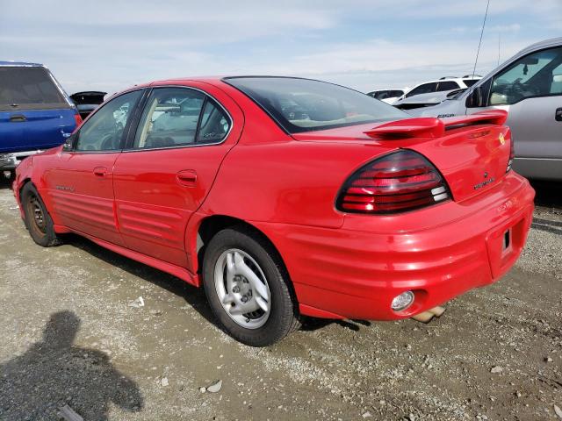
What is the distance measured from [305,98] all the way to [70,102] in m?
5.94

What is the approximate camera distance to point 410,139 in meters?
1.94

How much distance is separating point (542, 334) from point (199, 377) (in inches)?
74.1

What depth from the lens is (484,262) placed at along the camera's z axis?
2.04 meters

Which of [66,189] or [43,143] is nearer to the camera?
[66,189]

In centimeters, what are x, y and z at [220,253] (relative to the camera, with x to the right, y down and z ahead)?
(-33, 24, 247)

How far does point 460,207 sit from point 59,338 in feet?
7.81

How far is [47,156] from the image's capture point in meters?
4.00

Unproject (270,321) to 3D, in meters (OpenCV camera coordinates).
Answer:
(-0.06, 0.58, 2.33)

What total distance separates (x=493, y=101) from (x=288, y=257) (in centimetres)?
387

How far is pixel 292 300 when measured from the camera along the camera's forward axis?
2232 mm

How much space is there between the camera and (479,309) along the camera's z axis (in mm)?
2768

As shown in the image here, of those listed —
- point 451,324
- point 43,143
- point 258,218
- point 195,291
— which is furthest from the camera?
point 43,143

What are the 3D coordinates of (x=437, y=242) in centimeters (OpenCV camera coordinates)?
(65, 13, 185)

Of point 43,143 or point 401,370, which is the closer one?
point 401,370

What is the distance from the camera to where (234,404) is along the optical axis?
6.73 feet

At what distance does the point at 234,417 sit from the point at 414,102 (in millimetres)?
7554

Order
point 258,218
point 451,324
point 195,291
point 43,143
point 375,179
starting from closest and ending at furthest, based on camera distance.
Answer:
point 375,179 → point 258,218 → point 451,324 → point 195,291 → point 43,143

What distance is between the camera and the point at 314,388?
213 cm

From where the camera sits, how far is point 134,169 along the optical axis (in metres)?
2.88

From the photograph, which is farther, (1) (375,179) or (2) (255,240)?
(2) (255,240)

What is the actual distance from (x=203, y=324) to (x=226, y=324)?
0.25 m

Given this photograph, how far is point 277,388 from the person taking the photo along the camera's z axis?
215 cm
